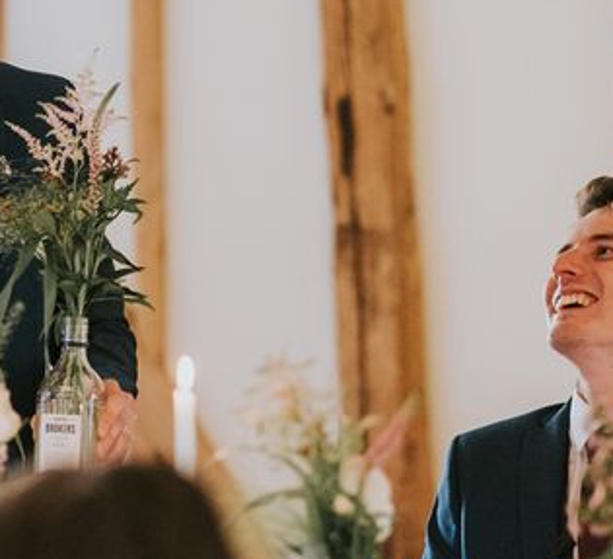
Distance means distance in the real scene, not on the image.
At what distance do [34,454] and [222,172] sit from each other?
2.58m

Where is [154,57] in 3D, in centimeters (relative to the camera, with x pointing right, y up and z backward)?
(-37, 54, -509)

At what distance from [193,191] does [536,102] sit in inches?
34.5

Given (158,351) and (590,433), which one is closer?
(590,433)

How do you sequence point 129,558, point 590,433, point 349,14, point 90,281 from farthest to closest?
point 349,14
point 590,433
point 90,281
point 129,558

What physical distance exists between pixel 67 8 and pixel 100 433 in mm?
2945

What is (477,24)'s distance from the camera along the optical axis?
4.86 meters

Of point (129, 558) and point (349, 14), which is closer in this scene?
point (129, 558)

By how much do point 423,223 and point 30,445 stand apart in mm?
2357

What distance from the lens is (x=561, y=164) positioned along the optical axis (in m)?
4.82

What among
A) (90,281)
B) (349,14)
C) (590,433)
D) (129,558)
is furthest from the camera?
(349,14)

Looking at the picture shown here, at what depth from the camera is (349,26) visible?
191 inches

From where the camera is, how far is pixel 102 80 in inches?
207

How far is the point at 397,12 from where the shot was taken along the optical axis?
487 cm

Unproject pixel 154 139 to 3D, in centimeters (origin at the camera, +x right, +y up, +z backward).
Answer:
(-37, 34, -510)

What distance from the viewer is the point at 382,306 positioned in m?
4.86

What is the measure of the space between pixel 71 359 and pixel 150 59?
9.13 feet

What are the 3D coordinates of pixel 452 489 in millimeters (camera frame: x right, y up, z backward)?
(192, -277, -2801)

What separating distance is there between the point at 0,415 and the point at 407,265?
306 centimetres

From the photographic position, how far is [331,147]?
16.0 feet

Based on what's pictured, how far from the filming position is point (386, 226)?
485 centimetres

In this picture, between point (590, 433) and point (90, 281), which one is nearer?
point (90, 281)

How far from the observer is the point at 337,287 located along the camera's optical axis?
490 centimetres
